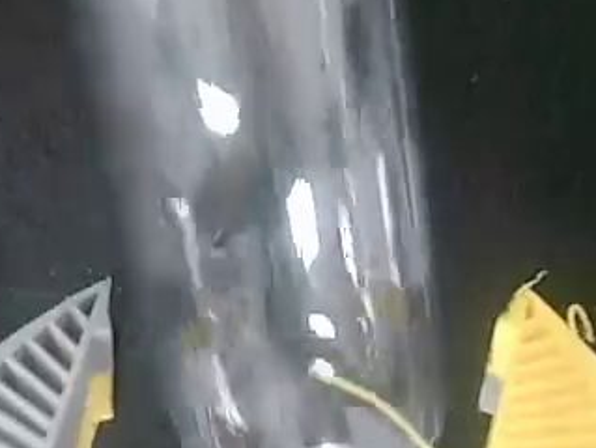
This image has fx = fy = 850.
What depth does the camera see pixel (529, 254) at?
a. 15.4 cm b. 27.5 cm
a
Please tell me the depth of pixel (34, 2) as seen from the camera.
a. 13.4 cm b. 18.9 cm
a
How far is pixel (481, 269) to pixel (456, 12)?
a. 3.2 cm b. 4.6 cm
b
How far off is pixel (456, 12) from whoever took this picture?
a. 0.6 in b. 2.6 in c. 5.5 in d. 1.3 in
c
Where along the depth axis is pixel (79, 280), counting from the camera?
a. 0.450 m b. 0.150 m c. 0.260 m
b
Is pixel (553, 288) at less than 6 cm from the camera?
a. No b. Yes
a
